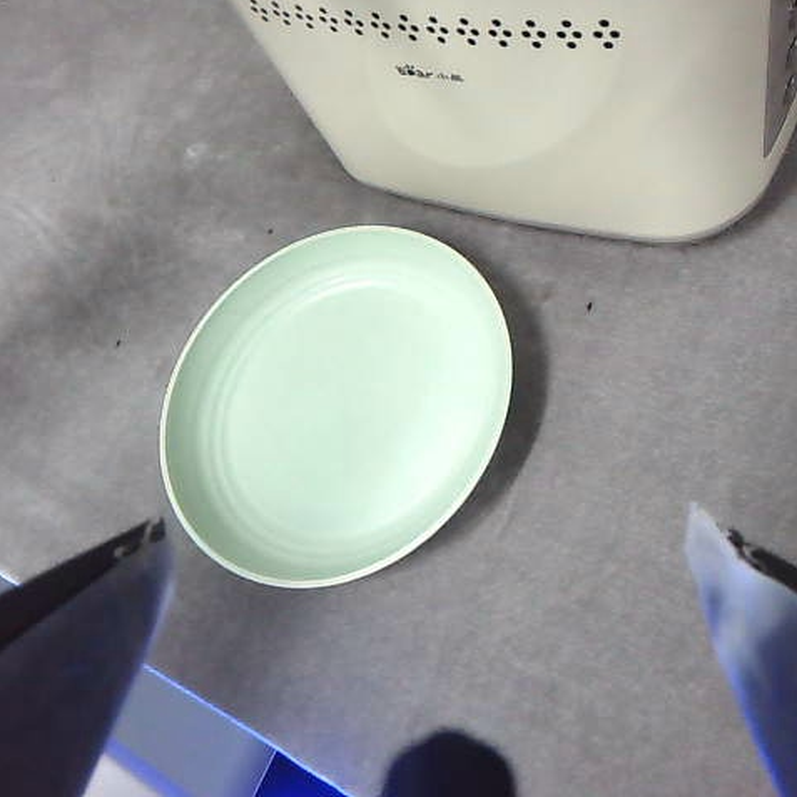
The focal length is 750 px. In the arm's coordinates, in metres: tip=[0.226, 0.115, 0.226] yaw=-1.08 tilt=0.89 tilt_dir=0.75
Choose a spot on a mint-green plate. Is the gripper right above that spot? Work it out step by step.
Mint-green plate: at (338, 405)
Going straight down, the gripper lands at: (587, 687)
Gap right in the picture: about -0.120 m
Gap up in the picture: about 0.145 m
Picture right, in the arm's axes = (cos(yaw), sin(yaw)) = (cos(-1.08), sin(-1.08)) = (0.471, -0.882)
Picture up, in the arm's axes = (-sin(yaw), cos(yaw)) = (0.882, 0.471)
Move = gap right * picture right + gap up * picture up = -0.120 * (0.471, -0.882) + 0.145 * (0.882, 0.471) = (0.071, 0.174) m
Goal = tip + move = (0.226, 0.115) + (0.071, 0.174) = (0.297, 0.289) m
Distance to move = sqrt(0.071^2 + 0.174^2) = 0.188 m
Lined up (within 0.02 m)? 0.188 >= 0.02, so no
